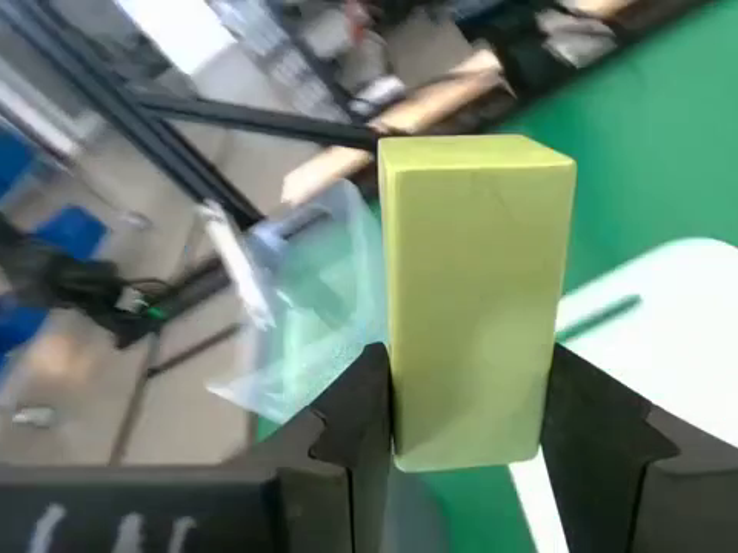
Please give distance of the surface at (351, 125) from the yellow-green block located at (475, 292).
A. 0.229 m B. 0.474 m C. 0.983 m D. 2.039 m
B
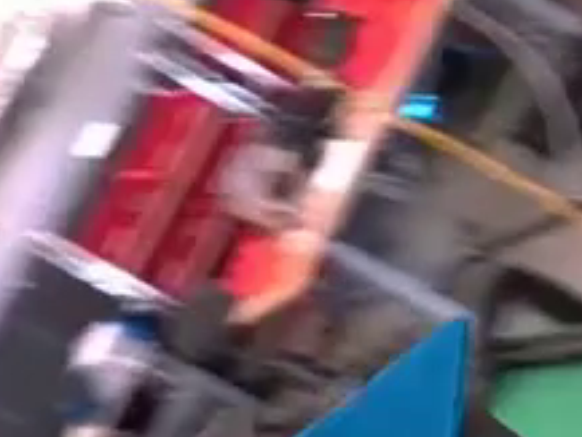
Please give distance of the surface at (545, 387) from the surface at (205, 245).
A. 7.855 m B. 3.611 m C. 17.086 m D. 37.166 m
B
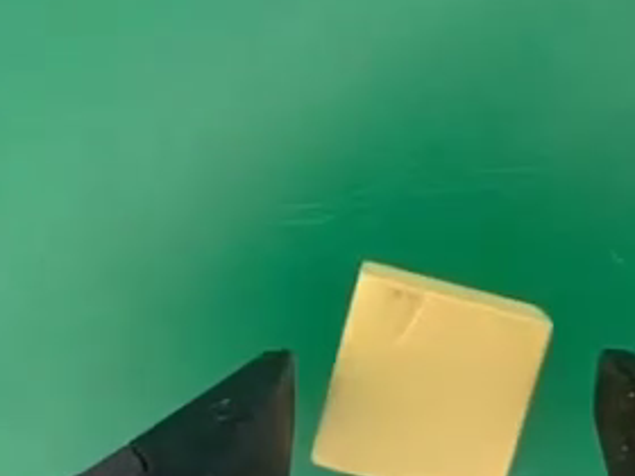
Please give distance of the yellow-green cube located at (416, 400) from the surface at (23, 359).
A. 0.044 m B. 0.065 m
B
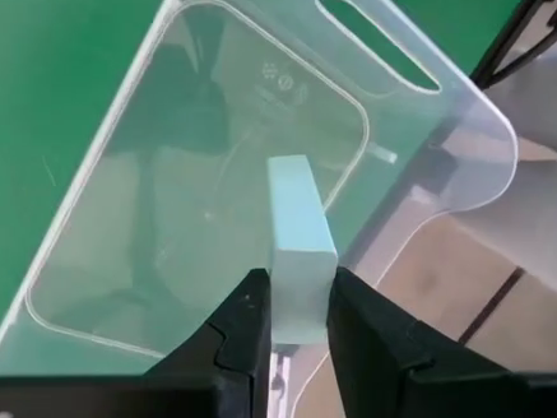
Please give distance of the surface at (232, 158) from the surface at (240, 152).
0.005 m
